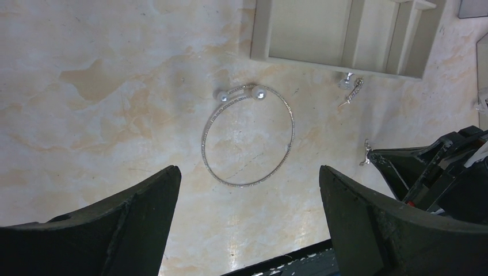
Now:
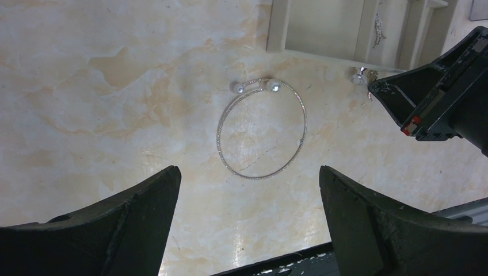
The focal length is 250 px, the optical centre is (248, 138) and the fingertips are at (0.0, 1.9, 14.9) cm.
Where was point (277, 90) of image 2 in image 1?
[263, 97]
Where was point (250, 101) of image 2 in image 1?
[235, 109]
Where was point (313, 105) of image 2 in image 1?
[301, 110]
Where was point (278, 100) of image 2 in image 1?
[264, 107]
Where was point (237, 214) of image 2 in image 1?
[226, 221]
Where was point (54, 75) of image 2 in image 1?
[22, 91]
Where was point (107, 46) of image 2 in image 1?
[79, 59]
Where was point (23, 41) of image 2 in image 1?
out of view
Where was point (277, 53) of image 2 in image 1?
[261, 61]
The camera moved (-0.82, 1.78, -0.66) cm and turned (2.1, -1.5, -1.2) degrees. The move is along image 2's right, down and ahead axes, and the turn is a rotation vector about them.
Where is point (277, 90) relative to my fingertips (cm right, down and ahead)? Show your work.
Same point in image 1: (263, 97)
Lens distortion: small
Corrected for the turn = (263, 97) rotated by (-2.1, 1.5, 1.2) degrees = (270, 107)
Shift in y = 107 − 90 = 17 px
Pixels from centre = 107 − 138 = -31 px
Depth = (focal length × move down − pixels from centre × move ahead) / shift = (250 × 1.78 − (-31) × (-0.66)) / 17 = (445 − 20.46) / 17 = 424.54 / 17 = 25.0 cm
Right of the camera = (x − centre x) × depth / focal length = (277 − 248) × 25.0 / 250 = 2.9 cm
Down from the camera = (y − centre y) × depth / focal length = (90 − 138) × 25.0 / 250 = -4.8 cm
Offset = (right, down, depth) − fingertips = (2.9, -4.8, 25.0) − (0.0, 1.9, 14.9) = (2.9, -6.7, 10.1) cm
Would the fingertips close on that exact spot? no
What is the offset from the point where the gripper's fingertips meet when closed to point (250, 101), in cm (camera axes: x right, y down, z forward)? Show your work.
Same point in image 1: (235, 109)
Lens distortion: small
Corrected for the turn = (235, 109) rotated by (-2.1, 1.5, 1.2) degrees = (242, 118)
Shift in y = 118 − 101 = 17 px
Pixels from centre = 118 − 138 = -20 px
Depth = (focal length × move down − pixels from centre × move ahead) / shift = (250 × 1.78 − (-20) × (-0.66)) / 17 = (445 − 13.2) / 17 = 431.8 / 17 = 25.4 cm
Right of the camera = (x − centre x) × depth / focal length = (250 − 248) × 25.4 / 250 = 0.2 cm
Down from the camera = (y − centre y) × depth / focal length = (101 − 138) × 25.4 / 250 = -3.8 cm
Offset = (right, down, depth) − fingertips = (0.2, -3.8, 25.4) − (0.0, 1.9, 14.9) = (0.2, -5.7, 10.5) cm
Would the fingertips close on that exact spot? no
